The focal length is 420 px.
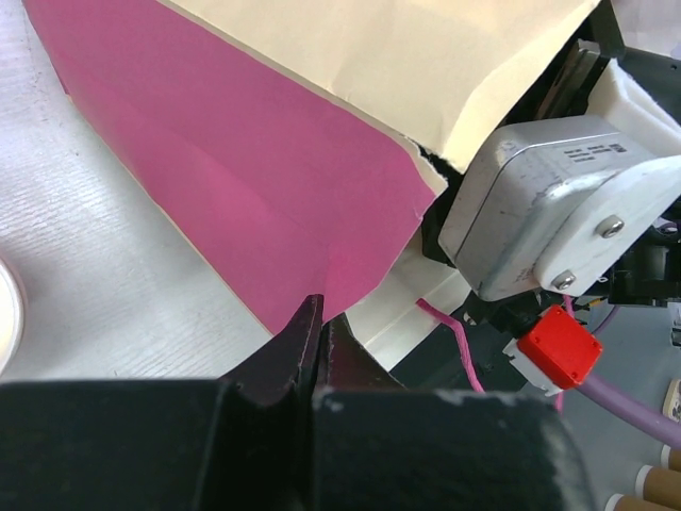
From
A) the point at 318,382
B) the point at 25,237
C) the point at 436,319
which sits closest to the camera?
the point at 318,382

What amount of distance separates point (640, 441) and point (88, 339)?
0.776 metres

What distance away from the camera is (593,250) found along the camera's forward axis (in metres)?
0.119

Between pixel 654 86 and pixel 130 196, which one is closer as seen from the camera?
pixel 654 86

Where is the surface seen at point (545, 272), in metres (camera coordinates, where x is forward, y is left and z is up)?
(0.117, -0.058, -0.003)

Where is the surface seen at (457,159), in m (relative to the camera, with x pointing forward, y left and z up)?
(0.102, -0.029, 0.025)

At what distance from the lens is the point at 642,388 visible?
0.658 meters

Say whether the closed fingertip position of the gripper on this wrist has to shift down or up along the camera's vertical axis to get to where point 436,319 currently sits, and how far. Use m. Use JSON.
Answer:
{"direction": "down", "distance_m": 0.044}

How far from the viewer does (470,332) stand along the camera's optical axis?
1.517 ft

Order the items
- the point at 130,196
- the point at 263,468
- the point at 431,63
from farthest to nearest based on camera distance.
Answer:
the point at 130,196 → the point at 431,63 → the point at 263,468

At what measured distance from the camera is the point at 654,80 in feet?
0.522

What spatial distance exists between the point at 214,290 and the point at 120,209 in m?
0.087

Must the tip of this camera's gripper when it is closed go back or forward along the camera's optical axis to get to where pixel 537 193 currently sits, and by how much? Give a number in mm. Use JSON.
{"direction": "back", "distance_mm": 46}

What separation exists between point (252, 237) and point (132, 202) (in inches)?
6.35

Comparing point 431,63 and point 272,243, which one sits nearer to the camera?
point 431,63

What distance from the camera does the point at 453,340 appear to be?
44.8cm

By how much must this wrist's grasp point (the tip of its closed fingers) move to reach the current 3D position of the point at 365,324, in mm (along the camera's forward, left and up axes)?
(238, -30, -42)

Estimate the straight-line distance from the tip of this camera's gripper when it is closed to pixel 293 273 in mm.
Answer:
22

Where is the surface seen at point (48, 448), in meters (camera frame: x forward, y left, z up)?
(0.030, 0.021, -0.014)

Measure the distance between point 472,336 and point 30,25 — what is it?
0.463 m

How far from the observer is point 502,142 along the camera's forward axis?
110 mm

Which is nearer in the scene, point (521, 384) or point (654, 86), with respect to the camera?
point (654, 86)

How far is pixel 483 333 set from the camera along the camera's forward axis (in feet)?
1.549

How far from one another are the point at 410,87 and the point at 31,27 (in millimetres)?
284

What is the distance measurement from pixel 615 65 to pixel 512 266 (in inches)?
3.04

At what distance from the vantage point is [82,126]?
0.276m

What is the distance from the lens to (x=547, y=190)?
102 mm
